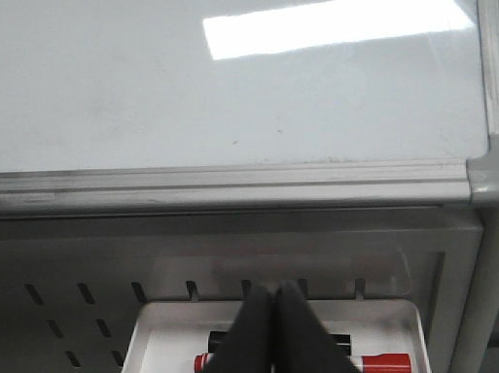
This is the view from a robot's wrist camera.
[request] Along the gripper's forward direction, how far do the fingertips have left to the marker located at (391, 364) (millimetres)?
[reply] Around 162 mm
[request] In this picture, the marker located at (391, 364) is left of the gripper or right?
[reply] Right
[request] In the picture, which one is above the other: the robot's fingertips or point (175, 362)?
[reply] The robot's fingertips
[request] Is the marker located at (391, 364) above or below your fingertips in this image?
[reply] Below
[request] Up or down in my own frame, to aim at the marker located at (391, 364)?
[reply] Down
